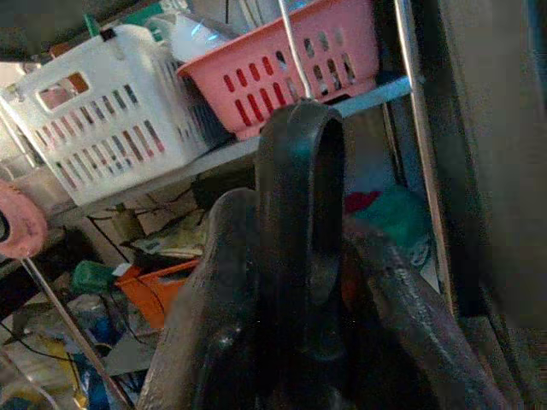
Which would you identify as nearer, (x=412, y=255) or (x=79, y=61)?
(x=79, y=61)

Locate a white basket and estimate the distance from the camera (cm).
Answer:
[111,120], 47.0 cm

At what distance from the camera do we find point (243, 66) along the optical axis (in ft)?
1.462

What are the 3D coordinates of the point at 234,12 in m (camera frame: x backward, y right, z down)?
(-0.740, -0.090, -0.413)

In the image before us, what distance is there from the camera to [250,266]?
0.213 feet

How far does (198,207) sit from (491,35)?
0.639 metres

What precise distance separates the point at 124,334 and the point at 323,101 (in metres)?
0.711

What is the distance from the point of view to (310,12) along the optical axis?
0.407 meters

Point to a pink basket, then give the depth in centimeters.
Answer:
[291, 61], 43.6 centimeters

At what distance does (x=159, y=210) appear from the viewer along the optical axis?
91.1 centimetres

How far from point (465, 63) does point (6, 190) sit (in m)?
0.682

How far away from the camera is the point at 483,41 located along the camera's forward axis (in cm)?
32.2

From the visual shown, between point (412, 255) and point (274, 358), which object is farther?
point (412, 255)

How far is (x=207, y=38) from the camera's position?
0.467 metres

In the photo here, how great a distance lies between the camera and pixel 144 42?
1.465 feet

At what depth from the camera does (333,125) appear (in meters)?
0.066

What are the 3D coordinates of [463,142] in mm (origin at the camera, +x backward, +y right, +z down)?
(-445, 246, -79)

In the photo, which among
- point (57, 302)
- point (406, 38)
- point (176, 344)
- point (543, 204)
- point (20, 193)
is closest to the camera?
point (176, 344)

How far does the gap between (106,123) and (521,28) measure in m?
0.475
